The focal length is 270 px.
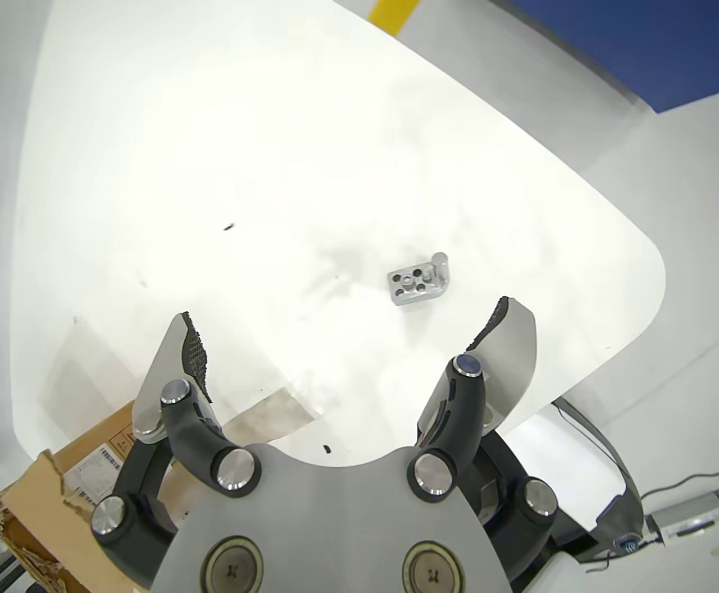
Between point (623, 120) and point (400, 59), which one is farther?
point (623, 120)

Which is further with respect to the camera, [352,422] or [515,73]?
[515,73]

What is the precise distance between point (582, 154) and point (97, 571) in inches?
45.43

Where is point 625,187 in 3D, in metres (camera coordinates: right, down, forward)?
(0.783, -0.285, 0.674)

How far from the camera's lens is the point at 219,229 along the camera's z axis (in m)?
0.24

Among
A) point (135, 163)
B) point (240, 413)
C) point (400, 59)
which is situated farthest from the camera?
point (240, 413)

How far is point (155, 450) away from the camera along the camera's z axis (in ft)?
0.26

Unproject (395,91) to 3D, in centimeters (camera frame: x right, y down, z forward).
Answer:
(3.4, -13.0, 17.1)

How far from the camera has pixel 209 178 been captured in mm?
231

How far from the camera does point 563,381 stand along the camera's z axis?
0.20 meters

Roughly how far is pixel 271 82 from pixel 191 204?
12.4 centimetres

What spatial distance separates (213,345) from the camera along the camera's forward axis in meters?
0.29

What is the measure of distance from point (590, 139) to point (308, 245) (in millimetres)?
905

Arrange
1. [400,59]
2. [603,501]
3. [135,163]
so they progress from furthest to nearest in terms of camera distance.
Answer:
[603,501], [135,163], [400,59]

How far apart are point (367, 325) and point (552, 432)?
0.66 metres

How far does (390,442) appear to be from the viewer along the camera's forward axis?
259 millimetres

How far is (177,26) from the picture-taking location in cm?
19.6

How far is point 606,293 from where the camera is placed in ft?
0.56

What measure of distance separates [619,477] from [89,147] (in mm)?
1131

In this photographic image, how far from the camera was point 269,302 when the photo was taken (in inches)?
9.93

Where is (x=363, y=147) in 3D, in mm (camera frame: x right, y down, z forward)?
(14, -100, 188)

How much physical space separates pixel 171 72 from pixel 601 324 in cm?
38.0

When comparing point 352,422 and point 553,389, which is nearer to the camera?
point 553,389
